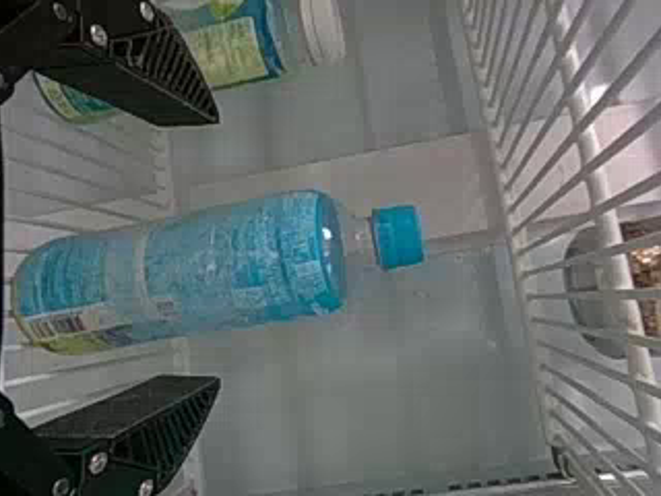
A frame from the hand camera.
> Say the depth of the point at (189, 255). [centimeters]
21.8 centimeters.
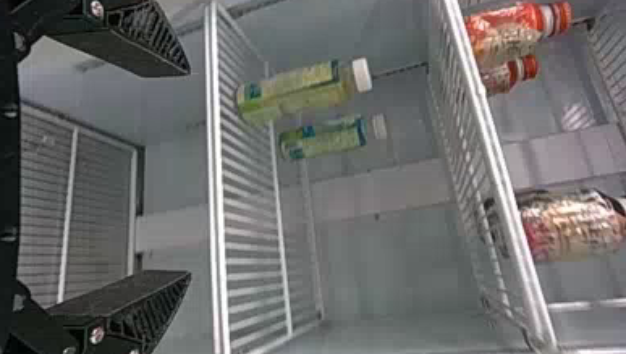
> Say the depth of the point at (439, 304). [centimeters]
60.9 centimeters.
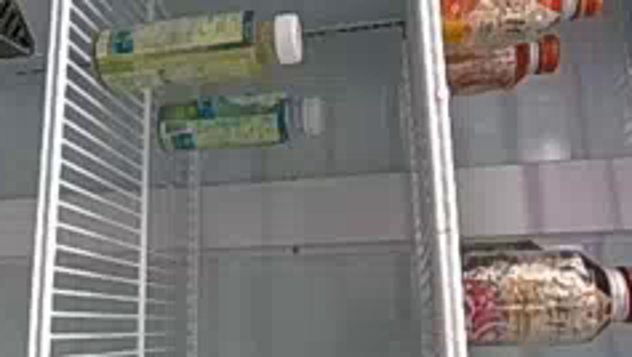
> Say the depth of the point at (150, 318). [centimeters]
64.5 centimeters.
